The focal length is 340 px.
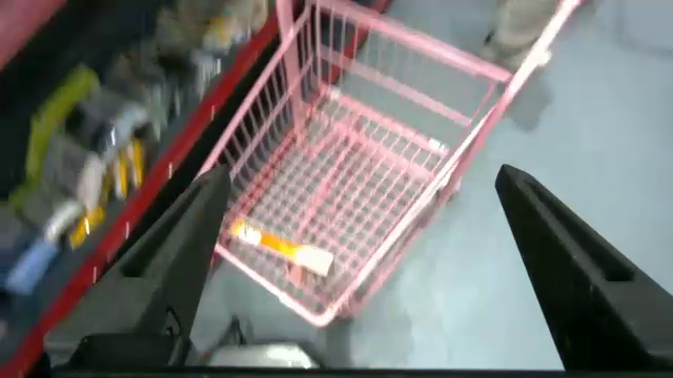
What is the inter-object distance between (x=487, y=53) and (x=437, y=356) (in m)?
1.221

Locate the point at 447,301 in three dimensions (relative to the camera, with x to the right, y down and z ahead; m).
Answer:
(0.410, 0.370, 1.192)

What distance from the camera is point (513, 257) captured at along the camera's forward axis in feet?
3.984

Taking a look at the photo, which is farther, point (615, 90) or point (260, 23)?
point (615, 90)

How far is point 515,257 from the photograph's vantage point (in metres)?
1.214

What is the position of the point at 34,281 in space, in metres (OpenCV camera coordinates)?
(-0.691, 0.205, 0.834)

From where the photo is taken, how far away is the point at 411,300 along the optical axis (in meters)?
1.202

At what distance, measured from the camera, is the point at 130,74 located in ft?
3.105

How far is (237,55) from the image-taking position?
96.5cm

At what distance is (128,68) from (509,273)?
1.354 m

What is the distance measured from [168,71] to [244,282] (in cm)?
74.7

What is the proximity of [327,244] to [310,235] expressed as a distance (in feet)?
0.233

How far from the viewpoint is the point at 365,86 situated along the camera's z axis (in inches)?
57.39

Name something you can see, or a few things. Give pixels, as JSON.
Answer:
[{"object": "orange box", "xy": [280, 244]}]

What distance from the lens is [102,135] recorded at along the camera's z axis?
82.0 cm

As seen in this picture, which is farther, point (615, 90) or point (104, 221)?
point (615, 90)

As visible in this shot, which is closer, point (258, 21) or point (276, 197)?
point (258, 21)

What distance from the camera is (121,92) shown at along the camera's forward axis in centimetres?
91.8
